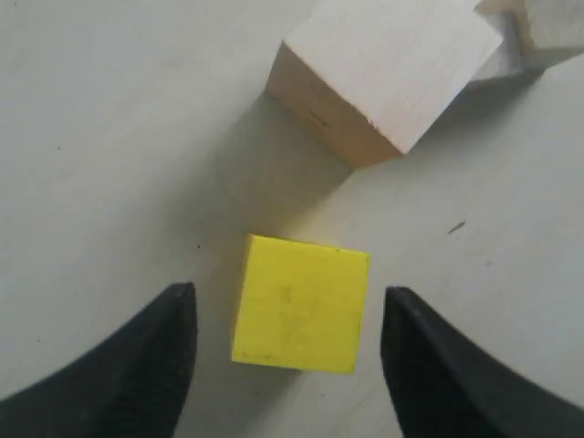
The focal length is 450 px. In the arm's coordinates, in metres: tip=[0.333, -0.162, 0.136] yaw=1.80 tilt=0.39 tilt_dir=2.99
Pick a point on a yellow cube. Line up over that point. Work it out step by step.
Yellow cube: pixel (301, 304)
Going straight down, the gripper lands at: (264, 268)
Error right in the picture ≈ 0.017 m
Error up in the picture ≈ -0.017 m
Picture right, in the arm's axes = (cos(yaw), sin(yaw)) = (cos(1.80), sin(1.80)) = (-0.227, 0.974)
Picture up, in the arm's axes = (-sin(yaw), cos(yaw)) = (-0.974, -0.227)
Move = error right × picture right + error up × picture up = 0.017 × (-0.227, 0.974) + (-0.017) × (-0.974, -0.227) = (0.013, 0.020) m
Target = tip + move = (0.333, -0.162) + (0.013, 0.020) = (0.346, -0.142) m
Length of the move = √(0.013² + 0.020²) = 0.024 m
Already lined up (within 0.02 m)? 0.024 ≥ 0.02, so no
